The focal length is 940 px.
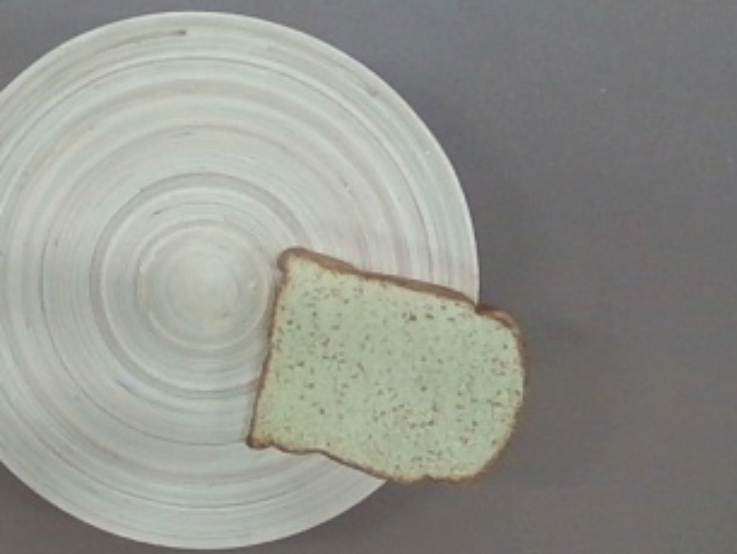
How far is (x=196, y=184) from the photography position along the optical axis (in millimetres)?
515

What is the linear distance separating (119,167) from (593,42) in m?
0.27

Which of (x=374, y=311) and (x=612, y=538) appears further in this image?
(x=612, y=538)

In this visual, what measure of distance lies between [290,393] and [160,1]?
22.8cm

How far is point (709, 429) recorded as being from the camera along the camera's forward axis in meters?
0.60

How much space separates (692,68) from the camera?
54.9 cm

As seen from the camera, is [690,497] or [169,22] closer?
[169,22]

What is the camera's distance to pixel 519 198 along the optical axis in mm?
555

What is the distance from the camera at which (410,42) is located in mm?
528

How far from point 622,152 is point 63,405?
1.148ft

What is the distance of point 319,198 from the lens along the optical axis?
52.2 cm

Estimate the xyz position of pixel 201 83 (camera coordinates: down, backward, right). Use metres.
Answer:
(-0.102, -0.490, -0.089)

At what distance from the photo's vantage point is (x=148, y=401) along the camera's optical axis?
1.762ft

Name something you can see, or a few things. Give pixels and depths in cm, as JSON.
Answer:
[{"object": "bread", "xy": [391, 398], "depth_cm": 51.6}, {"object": "plate", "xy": [116, 270], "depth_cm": 52.2}]

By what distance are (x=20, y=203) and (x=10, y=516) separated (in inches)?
8.09

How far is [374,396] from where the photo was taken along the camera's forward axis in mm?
517

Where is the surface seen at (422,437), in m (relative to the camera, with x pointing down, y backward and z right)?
(0.088, -0.516, 0.028)

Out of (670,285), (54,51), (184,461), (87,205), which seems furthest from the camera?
(670,285)
